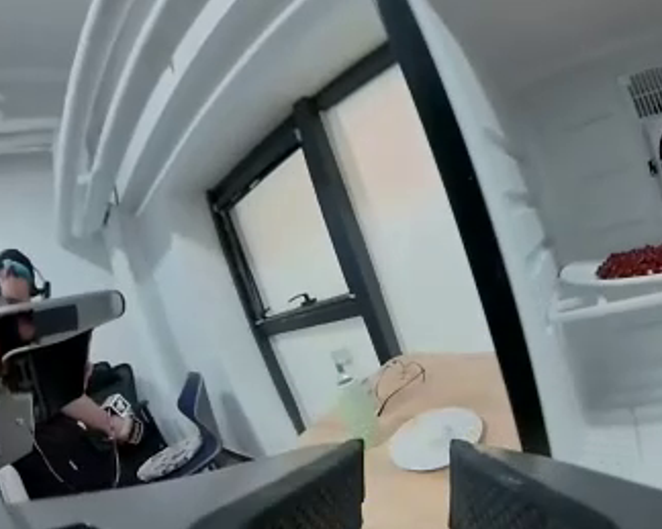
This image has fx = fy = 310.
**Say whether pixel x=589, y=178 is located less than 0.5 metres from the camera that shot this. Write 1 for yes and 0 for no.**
1

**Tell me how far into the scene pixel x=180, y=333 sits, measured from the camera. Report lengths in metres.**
2.018

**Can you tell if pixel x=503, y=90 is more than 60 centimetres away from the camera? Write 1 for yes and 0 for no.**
0

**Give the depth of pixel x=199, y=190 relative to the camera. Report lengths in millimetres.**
1851

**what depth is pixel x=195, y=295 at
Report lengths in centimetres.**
171.8

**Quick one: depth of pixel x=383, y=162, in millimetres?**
1138

